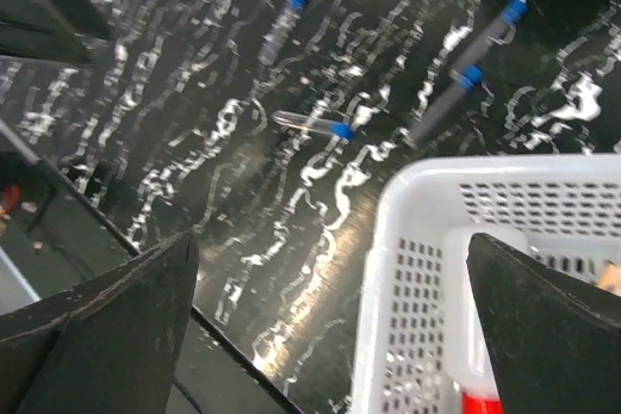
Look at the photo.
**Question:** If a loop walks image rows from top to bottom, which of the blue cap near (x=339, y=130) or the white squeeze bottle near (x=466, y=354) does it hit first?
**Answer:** the blue cap

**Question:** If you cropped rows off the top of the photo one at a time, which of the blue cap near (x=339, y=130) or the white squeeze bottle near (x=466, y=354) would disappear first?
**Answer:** the blue cap

